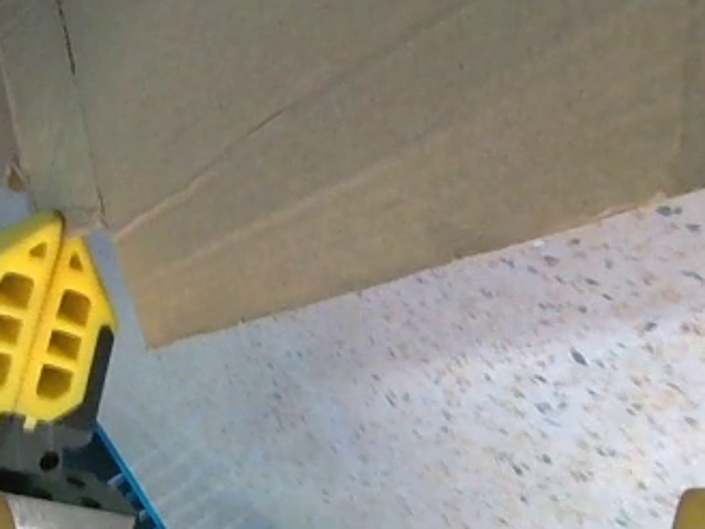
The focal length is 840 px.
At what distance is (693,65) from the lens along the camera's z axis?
11.0cm

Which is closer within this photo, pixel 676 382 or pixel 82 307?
pixel 676 382

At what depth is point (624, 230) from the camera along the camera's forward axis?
204mm

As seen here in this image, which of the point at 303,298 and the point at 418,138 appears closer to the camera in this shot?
the point at 418,138

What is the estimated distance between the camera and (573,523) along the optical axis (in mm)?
275

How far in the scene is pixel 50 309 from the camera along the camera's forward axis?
0.250 meters

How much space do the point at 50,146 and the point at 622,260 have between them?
174mm

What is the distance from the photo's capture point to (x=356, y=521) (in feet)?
1.293

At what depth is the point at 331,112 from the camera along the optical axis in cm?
16.4

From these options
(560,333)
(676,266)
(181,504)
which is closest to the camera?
(676,266)

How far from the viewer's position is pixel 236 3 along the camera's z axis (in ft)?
0.596

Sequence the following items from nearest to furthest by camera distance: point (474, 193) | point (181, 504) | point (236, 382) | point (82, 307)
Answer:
point (474, 193) < point (82, 307) < point (236, 382) < point (181, 504)

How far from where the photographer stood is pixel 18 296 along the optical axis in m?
0.246

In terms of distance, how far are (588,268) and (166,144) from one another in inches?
4.45

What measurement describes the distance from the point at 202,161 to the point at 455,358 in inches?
4.68

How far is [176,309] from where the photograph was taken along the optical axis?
0.217 meters

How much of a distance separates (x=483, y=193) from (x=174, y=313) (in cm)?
10.6

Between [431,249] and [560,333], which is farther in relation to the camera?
[560,333]

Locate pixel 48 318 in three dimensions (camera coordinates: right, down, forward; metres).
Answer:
(-0.091, 0.016, 0.249)

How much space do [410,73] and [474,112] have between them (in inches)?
0.63

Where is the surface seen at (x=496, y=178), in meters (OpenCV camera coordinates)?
(0.023, -0.014, 0.137)

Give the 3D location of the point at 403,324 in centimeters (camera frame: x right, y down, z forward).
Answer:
(1.7, 2.0, 29.1)

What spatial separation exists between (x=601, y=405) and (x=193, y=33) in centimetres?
15.0
